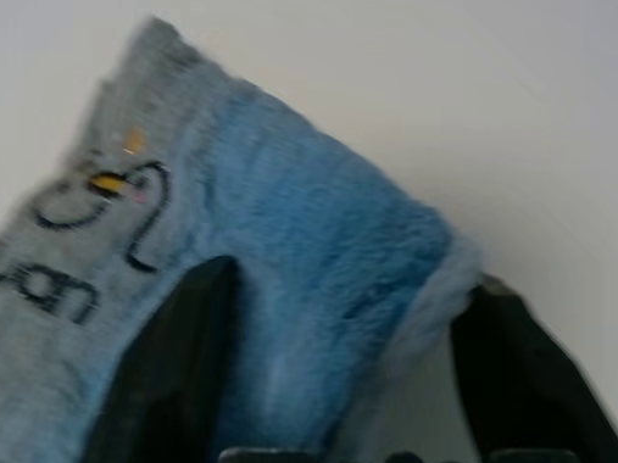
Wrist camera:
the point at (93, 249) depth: 12 centimeters
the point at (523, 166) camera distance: 18 centimeters
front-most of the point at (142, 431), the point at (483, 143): the point at (142, 431)
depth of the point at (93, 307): 11 centimeters
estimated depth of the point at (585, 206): 18 centimeters
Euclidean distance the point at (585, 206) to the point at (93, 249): 17 centimeters
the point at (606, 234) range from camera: 18 centimeters
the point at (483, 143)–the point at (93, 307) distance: 15 centimeters
